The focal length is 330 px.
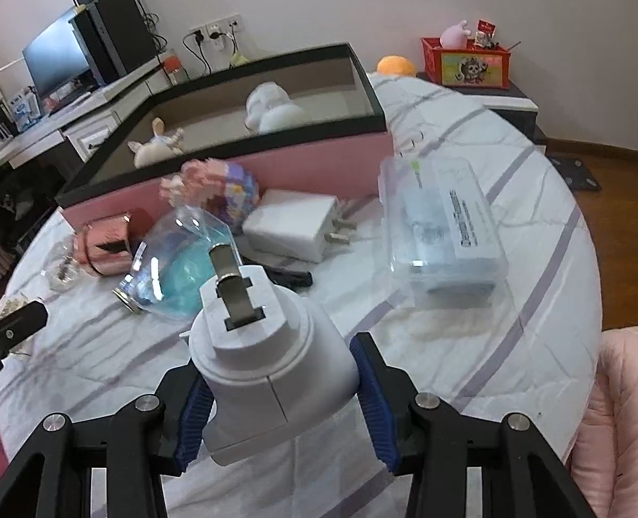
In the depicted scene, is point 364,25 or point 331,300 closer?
point 331,300

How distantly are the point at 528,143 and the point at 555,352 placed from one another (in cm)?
20.1

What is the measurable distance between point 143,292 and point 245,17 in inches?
54.82

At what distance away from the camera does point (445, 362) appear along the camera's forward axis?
13.5cm

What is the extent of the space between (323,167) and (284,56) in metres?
0.240

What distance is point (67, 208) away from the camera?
22.4 centimetres

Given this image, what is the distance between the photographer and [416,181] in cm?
17.3

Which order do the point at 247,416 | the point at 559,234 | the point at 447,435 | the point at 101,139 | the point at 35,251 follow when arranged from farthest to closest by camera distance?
the point at 101,139 → the point at 35,251 → the point at 559,234 → the point at 247,416 → the point at 447,435

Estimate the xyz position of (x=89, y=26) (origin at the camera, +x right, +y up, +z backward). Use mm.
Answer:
(-846, 910, -776)

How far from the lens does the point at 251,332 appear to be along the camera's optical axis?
7.9cm

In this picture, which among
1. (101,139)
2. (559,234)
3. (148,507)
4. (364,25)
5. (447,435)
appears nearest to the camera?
(148,507)

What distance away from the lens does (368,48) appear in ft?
3.818

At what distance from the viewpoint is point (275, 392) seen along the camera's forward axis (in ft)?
0.271

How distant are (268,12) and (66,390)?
144.5 centimetres

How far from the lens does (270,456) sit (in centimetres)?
11.9

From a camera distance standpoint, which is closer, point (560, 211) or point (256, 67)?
point (560, 211)

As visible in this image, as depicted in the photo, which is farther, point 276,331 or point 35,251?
point 35,251

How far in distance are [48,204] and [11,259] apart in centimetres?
80.8

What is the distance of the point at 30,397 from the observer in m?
0.147

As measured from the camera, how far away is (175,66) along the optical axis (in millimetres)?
1151

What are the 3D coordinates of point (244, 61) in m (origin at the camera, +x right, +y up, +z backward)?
(-0.290, 0.833, -1.164)

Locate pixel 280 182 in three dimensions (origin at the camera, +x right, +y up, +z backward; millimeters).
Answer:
(-25, 51, -212)

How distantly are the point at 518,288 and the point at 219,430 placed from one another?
0.155 metres
